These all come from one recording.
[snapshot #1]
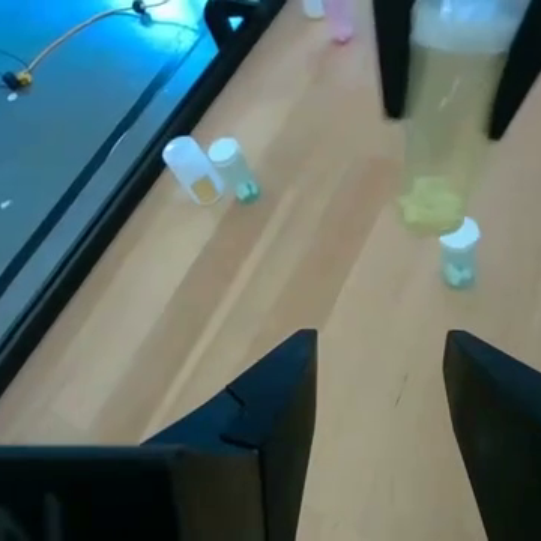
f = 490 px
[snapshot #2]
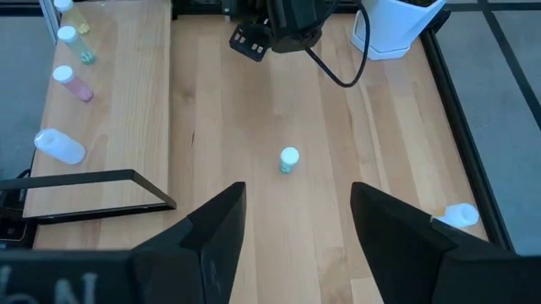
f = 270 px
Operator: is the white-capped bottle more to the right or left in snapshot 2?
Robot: Left
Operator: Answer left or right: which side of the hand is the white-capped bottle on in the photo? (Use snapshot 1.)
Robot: Left
